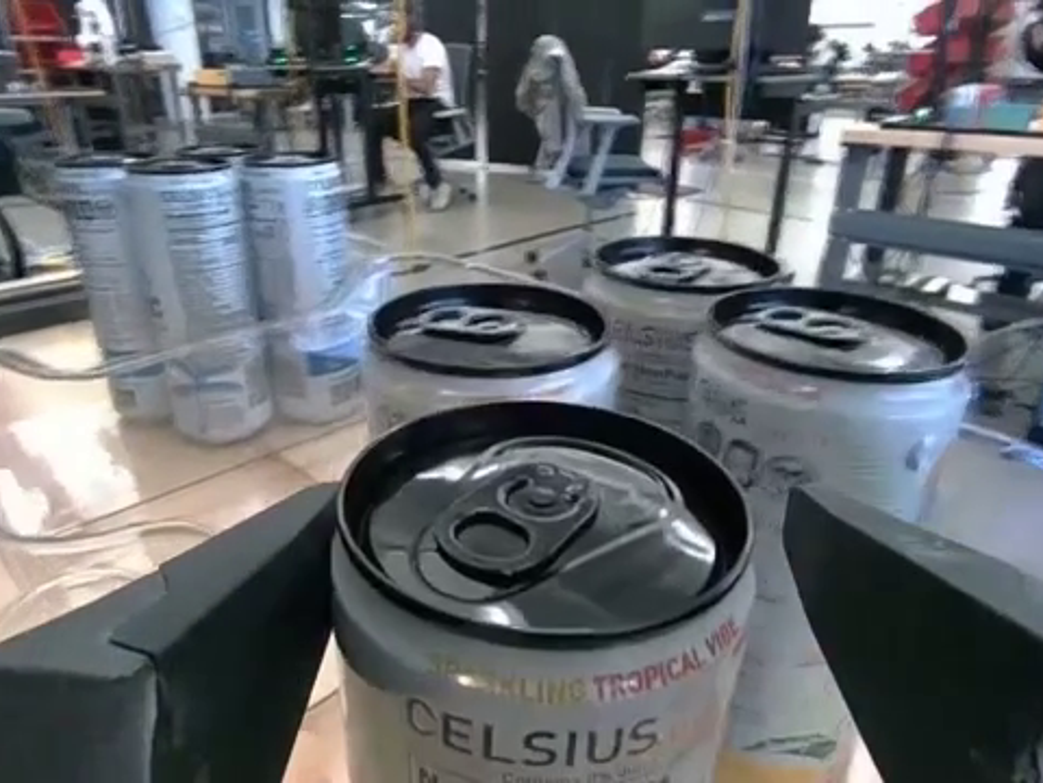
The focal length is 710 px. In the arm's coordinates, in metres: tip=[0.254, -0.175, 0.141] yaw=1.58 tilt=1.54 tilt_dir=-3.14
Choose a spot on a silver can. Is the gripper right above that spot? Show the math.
Silver can: pixel (539, 588)
Going straight down, the gripper lands at: (569, 516)
Offset right in the picture ≈ -0.006 m
Offset up in the picture ≈ -0.026 m
Picture right, in the arm's axes = (cos(yaw), sin(yaw)) = (cos(1.58), sin(1.58)) = (-0.009, 1.000)
Picture up, in the arm's axes = (-sin(yaw), cos(yaw)) = (-1.000, -0.009)
Move = offset right * picture right + offset up * picture up = -0.006 * (-0.009, 1.000) + (-0.026) * (-1.000, -0.009) = (0.026, -0.006) m
Target = tip + move = (0.254, -0.175) + (0.026, -0.006) = (0.280, -0.181) m
Length of the move = sqrt(0.026^2 + (-0.006)^2) = 0.027 m
Lined up (within 0.02 m)? 0.027 >= 0.02, so no
